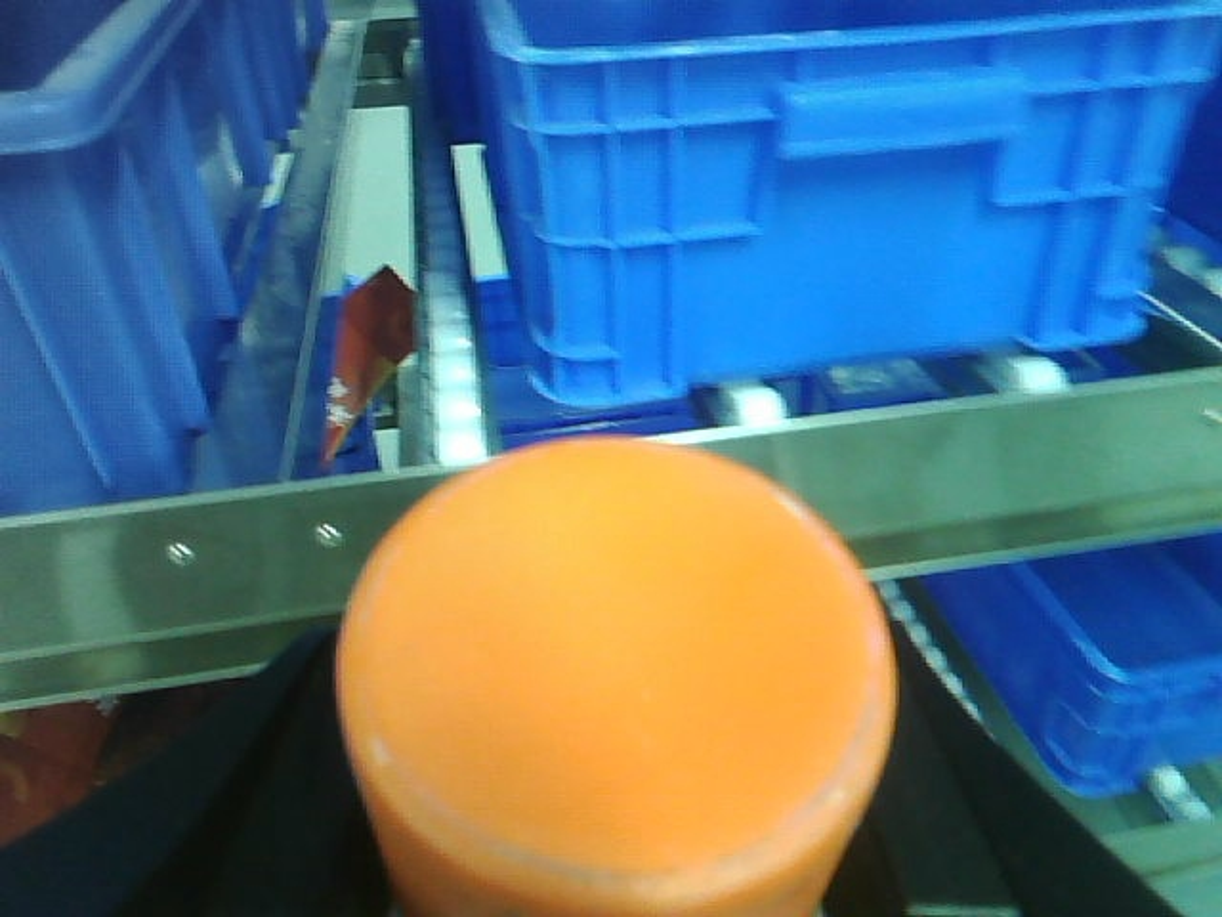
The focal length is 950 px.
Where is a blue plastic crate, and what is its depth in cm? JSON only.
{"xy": [766, 186], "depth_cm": 40.6}
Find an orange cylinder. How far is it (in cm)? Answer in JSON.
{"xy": [617, 667], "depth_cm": 7.9}
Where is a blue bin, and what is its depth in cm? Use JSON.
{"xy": [146, 109], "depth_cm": 37.5}
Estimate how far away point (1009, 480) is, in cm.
45.5
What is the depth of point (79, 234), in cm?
32.8
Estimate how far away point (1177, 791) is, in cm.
87.5
